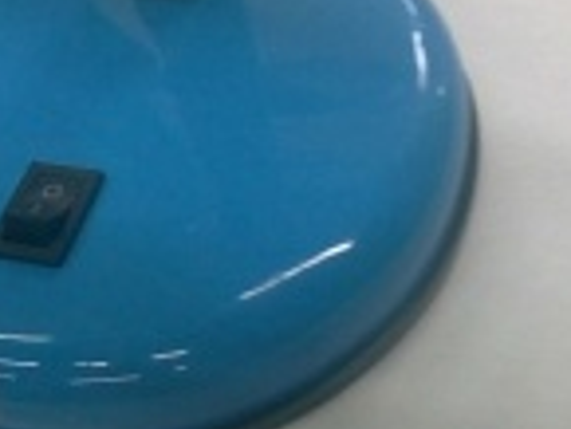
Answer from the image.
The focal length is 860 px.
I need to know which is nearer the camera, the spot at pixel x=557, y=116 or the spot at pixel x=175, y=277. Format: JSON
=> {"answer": "spot at pixel x=175, y=277"}
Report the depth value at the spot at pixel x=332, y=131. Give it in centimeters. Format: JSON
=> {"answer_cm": 15.9}
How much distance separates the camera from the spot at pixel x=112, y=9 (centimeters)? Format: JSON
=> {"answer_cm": 18.4}
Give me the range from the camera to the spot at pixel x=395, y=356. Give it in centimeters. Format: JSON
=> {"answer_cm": 15.5}
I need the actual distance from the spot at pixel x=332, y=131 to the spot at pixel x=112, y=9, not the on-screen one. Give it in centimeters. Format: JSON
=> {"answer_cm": 5.9}
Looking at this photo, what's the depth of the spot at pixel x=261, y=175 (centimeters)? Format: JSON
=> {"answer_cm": 15.4}
